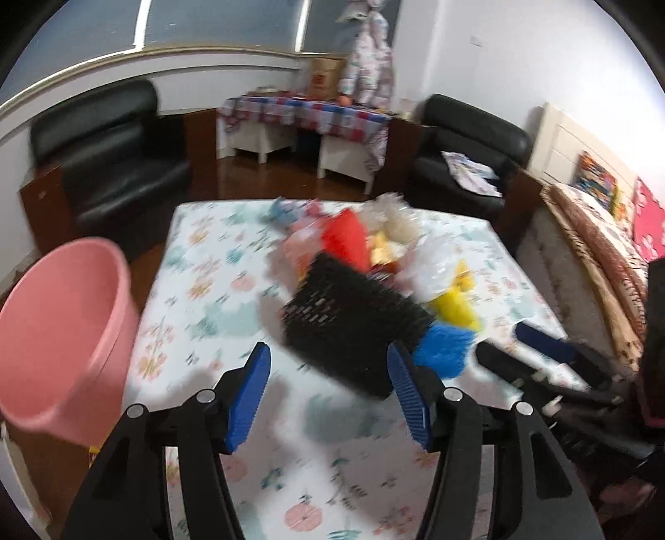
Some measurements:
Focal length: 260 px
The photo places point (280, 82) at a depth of 1827 mm.
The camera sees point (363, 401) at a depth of 177 mm.
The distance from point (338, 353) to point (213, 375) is 97 mm.
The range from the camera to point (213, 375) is 171 mm.
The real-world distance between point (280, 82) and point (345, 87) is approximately 932 mm.
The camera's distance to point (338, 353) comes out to 175 mm.
